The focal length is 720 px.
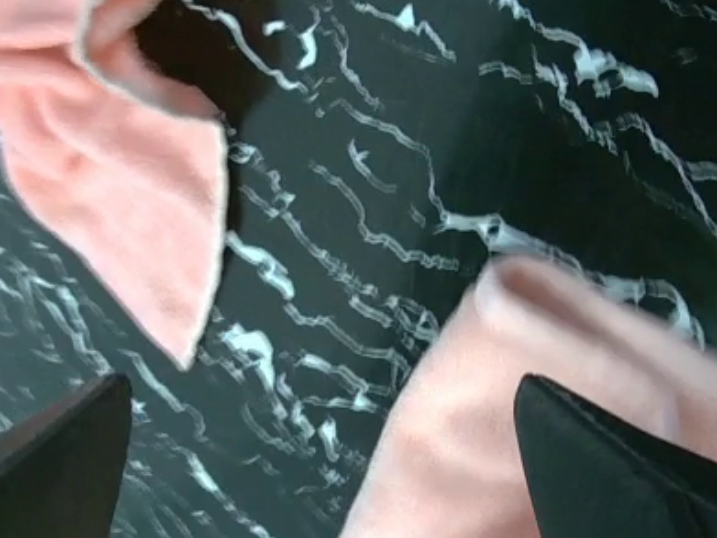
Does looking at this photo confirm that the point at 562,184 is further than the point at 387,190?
No

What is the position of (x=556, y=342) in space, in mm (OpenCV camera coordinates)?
(70, 26, 255)

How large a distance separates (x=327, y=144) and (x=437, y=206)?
0.191ft

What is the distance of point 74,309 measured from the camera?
502 mm

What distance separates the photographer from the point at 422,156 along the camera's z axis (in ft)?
0.905

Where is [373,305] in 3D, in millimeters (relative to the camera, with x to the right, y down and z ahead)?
(6, 16, 315)

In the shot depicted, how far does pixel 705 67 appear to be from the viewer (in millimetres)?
207

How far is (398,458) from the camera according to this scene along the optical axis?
31.7cm

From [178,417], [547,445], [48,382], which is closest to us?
[547,445]

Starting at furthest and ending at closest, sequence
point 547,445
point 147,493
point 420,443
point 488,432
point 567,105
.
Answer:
point 147,493
point 420,443
point 488,432
point 567,105
point 547,445

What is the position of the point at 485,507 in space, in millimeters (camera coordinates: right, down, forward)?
(54, 102, 304)

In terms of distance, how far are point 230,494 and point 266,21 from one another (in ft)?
0.929

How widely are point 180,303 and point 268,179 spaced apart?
0.110m

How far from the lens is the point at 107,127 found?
376 mm

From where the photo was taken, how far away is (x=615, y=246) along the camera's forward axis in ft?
0.782

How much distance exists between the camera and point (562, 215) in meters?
0.247

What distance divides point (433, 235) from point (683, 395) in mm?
105

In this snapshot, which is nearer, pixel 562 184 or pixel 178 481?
pixel 562 184

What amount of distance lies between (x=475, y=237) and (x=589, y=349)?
0.058 m

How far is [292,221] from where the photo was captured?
33.2cm

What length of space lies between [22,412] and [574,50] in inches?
22.80

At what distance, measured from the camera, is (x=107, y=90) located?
37.2 cm

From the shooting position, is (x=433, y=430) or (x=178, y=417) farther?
(x=178, y=417)
